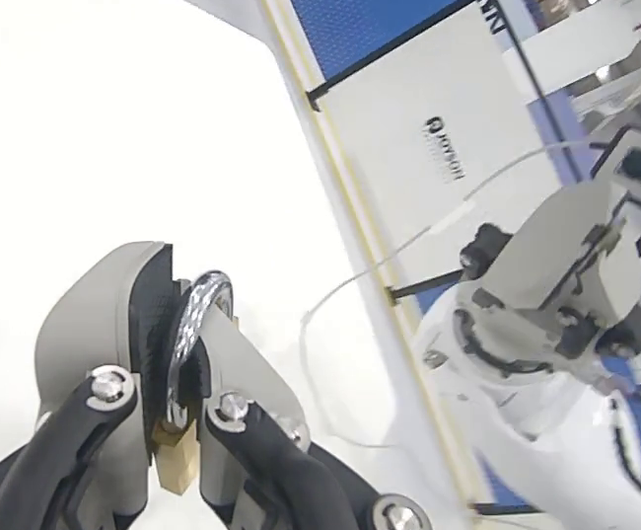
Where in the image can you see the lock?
(176, 462)

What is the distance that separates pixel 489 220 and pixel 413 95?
2.890ft

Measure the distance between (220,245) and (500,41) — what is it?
2.997 m

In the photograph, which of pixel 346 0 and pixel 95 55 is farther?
pixel 346 0

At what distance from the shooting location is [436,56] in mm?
3101

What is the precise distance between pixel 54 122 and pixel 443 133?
3.063 metres

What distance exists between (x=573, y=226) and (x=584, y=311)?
0.041 meters

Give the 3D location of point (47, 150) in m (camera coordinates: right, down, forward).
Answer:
(-0.173, -0.076, 0.275)

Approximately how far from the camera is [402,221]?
130.72 inches

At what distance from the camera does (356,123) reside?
10.930 feet

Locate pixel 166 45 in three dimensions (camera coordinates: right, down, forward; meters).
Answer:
(-0.150, -0.222, 0.459)

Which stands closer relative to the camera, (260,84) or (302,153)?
(260,84)

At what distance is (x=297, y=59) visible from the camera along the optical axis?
132.17 inches

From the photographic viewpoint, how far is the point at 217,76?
54.1 cm

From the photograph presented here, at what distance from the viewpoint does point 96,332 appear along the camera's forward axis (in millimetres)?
90

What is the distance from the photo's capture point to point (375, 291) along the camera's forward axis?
10.208 ft

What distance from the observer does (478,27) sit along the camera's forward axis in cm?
299.0

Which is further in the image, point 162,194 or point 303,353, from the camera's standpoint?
point 303,353
